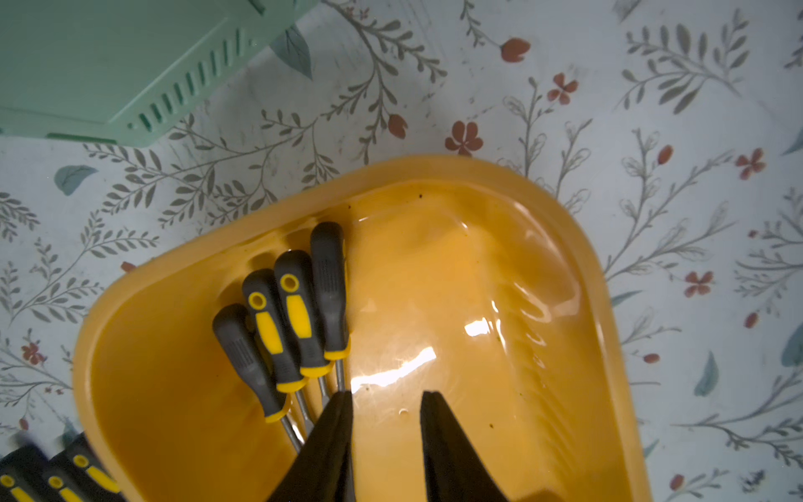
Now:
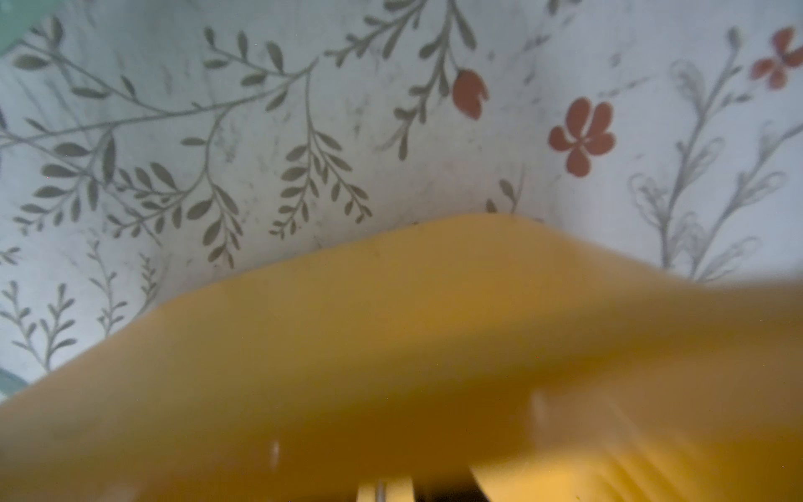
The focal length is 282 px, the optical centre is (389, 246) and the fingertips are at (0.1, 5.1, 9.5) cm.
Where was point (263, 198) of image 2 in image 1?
[292, 194]
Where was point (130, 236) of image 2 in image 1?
[219, 223]
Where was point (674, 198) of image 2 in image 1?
[526, 169]
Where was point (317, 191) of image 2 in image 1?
[321, 187]
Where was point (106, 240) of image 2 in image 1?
[206, 227]
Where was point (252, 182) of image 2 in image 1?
[286, 185]
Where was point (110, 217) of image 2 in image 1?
[209, 213]
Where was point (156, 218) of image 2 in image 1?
[234, 211]
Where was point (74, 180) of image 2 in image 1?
[192, 194]
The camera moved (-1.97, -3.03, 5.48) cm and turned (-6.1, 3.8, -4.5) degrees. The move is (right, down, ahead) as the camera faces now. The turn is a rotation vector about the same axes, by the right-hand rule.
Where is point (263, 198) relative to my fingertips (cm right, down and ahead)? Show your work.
Same point in image 1: (292, 194)
Lens distortion: small
Corrected for the turn = (292, 194) rotated by (6.1, -3.8, 4.5) degrees = (273, 152)
Shift in y = 152 - 198 = -46 px
Pixels from centre = 152 - 246 = -94 px
Depth = (focal length · move down - pixels from centre · move ahead) / shift = (282 · (-3.03) - (-94) · 5.48) / (-46) = (-854.46 - (-515.12)) / (-46) = -339.34 / (-46) = 7.4 cm
Right of the camera = (x - centre x) · depth / focal length = (263 - 389) · 7.4 / 282 = -3.3 cm
Down from the camera = (y - centre y) · depth / focal length = (198 - 246) · 7.4 / 282 = -1.3 cm
From the fingertips = (right, down, depth) - fingertips = (-3.3, -1.3, 7.4) - (0.1, 5.1, 9.5) = (-3.4, -6.4, -2.1) cm
Would the fingertips close on that exact spot? no
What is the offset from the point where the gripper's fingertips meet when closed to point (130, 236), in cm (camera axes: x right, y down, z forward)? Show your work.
Same point in image 1: (219, 223)
Lens distortion: small
Corrected for the turn = (219, 223) rotated by (6.1, -3.8, 4.5) degrees = (193, 176)
Shift in x = 193 - 130 = 63 px
Pixels from centre = 193 - 389 = -196 px
Depth = (focal length · move right - pixels from centre · move ahead) / shift = (282 · (-1.97) - (-196) · 5.48) / 63 = (-555.54 - (-1074.08)) / 63 = 518.54 / 63 = 8.2 cm
Right of the camera = (x - centre x) · depth / focal length = (130 - 389) · 8.2 / 282 = -7.5 cm
Down from the camera = (y - centre y) · depth / focal length = (236 - 246) · 8.2 / 282 = -0.3 cm
From the fingertips = (right, down, depth) - fingertips = (-7.5, -0.3, 8.2) - (0.1, 5.1, 9.5) = (-7.6, -5.4, -1.3) cm
Would the fingertips close on that exact spot? no
